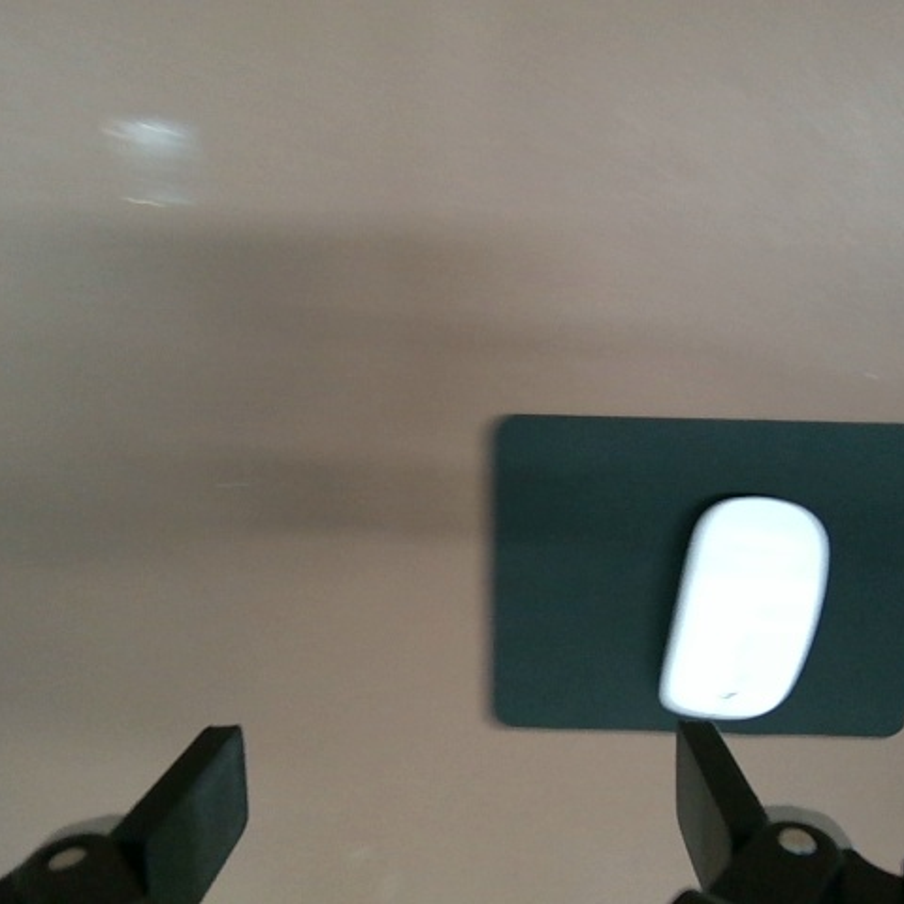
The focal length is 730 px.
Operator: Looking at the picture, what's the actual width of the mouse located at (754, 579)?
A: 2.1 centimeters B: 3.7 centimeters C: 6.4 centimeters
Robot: C
